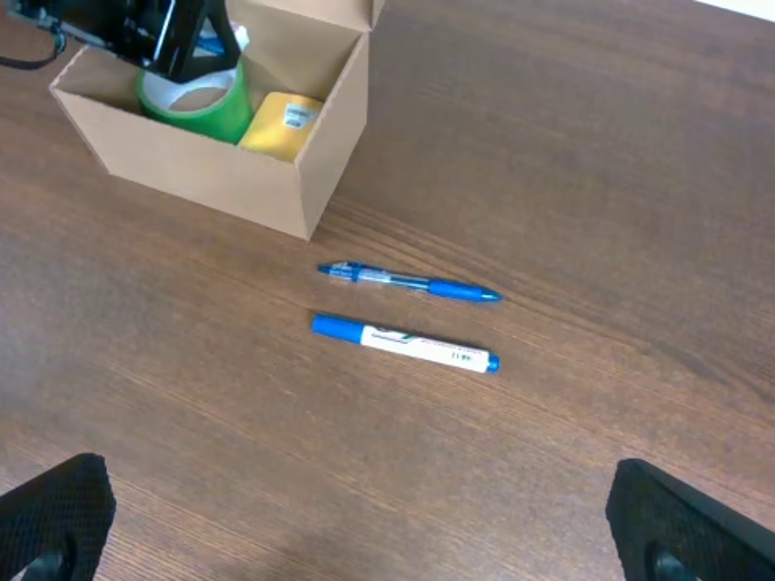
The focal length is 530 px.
Which would a vertical shutter slit moving right-to-left across the frame expose last, the marker seen at (354, 331) or the green-rimmed tape roll seen at (222, 121)?
Answer:
the green-rimmed tape roll
Scanning the image like a line of English text, which would you come to first, the green-rimmed tape roll seen at (222, 121) or the pen seen at (354, 271)?
Answer:
the green-rimmed tape roll
In a NumPy image array indexed as img[row, col] with row 0 at the top, is the row index of the marker seen at (354, 331) smaller than that of the green-rimmed tape roll seen at (222, 121)?
Answer:
no
